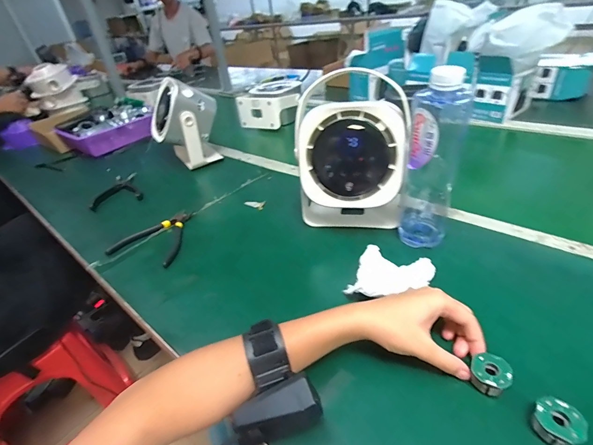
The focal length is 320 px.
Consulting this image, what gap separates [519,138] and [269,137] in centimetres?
69.5

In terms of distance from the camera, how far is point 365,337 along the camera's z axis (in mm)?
295

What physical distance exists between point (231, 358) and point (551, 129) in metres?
0.850

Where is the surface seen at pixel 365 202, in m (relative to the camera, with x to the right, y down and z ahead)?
(0.100, -0.029, 0.465)

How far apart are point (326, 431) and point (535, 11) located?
916 mm

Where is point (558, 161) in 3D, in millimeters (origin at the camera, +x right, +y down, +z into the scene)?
(709, -165, 872)

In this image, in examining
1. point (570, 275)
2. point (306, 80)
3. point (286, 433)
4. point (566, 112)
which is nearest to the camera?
point (286, 433)

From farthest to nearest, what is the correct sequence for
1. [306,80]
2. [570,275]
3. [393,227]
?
[306,80]
[393,227]
[570,275]

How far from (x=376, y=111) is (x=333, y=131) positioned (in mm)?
60

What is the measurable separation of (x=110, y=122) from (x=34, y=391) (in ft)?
3.190

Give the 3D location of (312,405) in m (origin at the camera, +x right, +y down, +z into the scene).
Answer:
(0.012, 0.144, 0.254)

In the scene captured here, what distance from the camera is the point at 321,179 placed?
1.498ft

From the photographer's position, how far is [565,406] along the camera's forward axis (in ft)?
0.838

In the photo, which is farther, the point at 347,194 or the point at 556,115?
the point at 556,115

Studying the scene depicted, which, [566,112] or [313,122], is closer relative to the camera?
[313,122]

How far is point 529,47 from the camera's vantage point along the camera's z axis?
0.702 metres

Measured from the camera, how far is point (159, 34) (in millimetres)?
2298

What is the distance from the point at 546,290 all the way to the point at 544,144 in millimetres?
675

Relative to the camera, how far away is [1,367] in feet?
2.384

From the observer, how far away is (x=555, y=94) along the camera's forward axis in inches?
34.04

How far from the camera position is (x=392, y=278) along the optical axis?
37.7 centimetres

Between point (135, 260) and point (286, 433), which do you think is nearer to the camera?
point (286, 433)

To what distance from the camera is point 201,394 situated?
0.277 m
